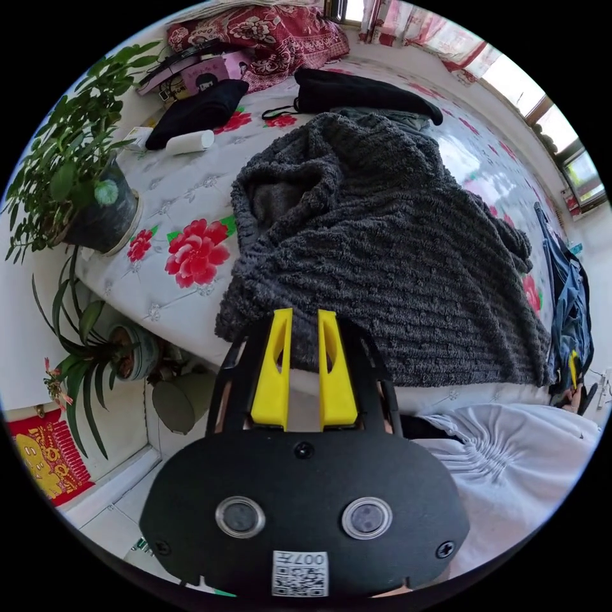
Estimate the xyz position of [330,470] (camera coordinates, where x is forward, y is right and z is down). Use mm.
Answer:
(40, 7, 47)

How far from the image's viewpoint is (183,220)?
257 mm

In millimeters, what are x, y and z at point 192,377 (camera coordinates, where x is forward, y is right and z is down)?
(797, -608, 350)

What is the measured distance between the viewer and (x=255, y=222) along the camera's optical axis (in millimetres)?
248

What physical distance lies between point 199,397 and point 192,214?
0.811m

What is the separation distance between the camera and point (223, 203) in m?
0.261

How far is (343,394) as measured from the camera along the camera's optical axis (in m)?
0.069

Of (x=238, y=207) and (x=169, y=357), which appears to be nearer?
(x=238, y=207)

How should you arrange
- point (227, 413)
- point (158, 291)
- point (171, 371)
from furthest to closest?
point (171, 371), point (158, 291), point (227, 413)

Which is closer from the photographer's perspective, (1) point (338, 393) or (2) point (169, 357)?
(1) point (338, 393)

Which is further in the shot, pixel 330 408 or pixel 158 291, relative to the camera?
pixel 158 291

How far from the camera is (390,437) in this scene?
0.048 meters

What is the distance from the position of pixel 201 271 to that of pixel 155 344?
67.5 cm

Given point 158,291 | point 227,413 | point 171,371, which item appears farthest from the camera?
point 171,371

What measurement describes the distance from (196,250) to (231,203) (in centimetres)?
10.0

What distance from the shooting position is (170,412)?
0.632 m

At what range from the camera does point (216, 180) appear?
0.264m

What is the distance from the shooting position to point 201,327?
0.240 metres

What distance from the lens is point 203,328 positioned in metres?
0.240

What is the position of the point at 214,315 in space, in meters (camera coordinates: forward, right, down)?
(0.241, -0.136, 0.007)

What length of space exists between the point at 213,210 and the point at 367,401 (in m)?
0.345

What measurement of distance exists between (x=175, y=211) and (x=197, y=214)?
0.063 m

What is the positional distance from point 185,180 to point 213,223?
0.534ft
